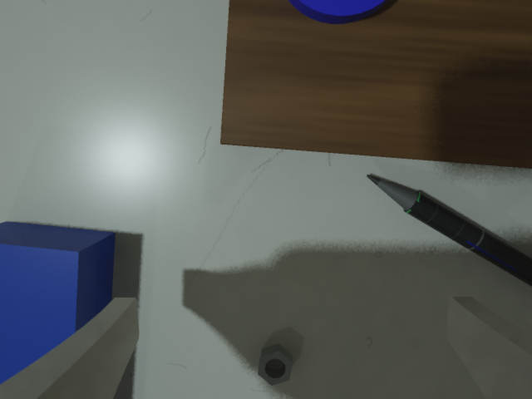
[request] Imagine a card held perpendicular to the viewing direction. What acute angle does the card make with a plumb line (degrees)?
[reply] 83
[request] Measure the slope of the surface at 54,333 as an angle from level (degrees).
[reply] 0
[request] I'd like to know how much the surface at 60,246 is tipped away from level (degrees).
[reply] 89
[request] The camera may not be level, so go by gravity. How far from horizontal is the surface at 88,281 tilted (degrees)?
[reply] 90
